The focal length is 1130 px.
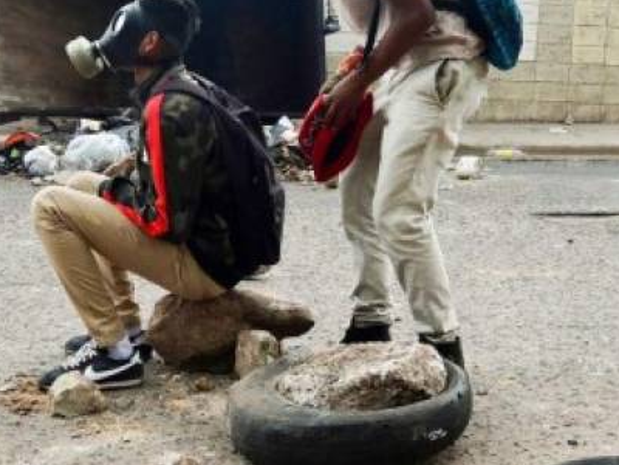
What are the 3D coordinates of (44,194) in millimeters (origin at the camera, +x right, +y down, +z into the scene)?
(-854, -122, 3595)

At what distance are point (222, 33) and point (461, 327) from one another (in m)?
5.83

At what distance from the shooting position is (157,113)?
339 centimetres

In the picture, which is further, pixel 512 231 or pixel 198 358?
pixel 512 231

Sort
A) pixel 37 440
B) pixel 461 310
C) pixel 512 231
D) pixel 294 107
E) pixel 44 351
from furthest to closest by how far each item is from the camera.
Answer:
pixel 294 107, pixel 512 231, pixel 461 310, pixel 44 351, pixel 37 440

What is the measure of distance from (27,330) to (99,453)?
132cm

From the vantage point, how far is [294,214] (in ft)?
23.4

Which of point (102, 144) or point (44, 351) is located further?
point (102, 144)

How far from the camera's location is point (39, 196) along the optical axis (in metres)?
3.62

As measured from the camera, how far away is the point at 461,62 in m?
3.49

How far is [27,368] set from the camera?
156 inches

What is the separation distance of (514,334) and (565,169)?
5271mm

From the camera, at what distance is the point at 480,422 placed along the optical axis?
355 centimetres

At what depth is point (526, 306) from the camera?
502 centimetres

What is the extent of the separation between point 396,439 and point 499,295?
2.28 m

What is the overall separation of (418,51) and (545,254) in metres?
2.87

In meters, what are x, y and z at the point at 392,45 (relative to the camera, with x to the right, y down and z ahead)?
(0.25, -0.56, 3.34)

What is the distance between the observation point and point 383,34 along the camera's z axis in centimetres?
341

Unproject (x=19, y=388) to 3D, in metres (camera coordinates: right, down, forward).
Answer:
(-0.95, 0.51, 3.69)

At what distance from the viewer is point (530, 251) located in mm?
6191

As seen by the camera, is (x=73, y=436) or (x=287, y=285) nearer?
(x=73, y=436)

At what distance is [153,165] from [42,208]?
0.43 meters

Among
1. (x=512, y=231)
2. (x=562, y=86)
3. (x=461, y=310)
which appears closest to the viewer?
(x=461, y=310)
